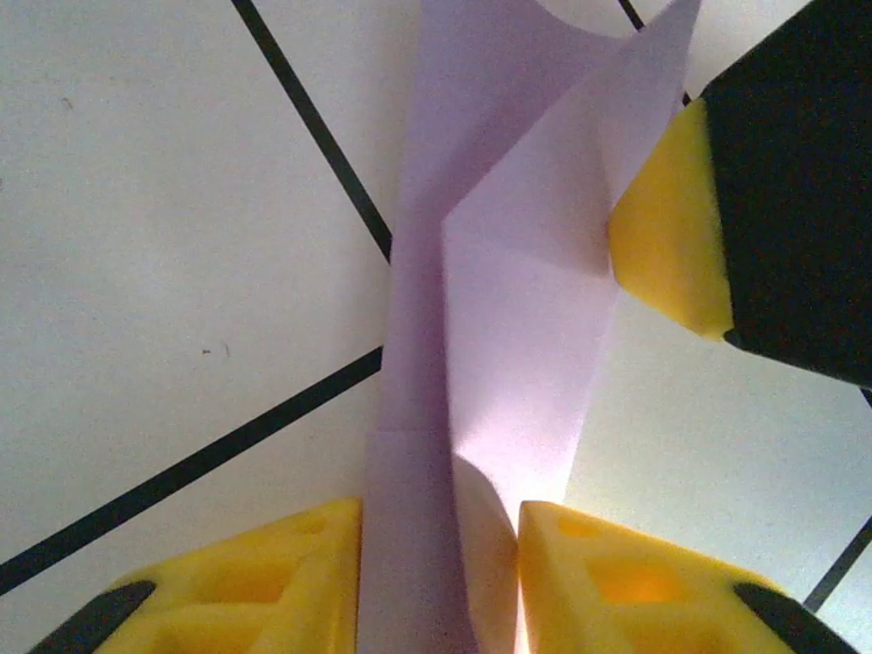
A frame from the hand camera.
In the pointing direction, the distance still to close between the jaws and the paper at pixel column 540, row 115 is 7.1 centimetres.
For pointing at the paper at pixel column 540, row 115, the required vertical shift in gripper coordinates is up.
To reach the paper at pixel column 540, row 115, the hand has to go right.
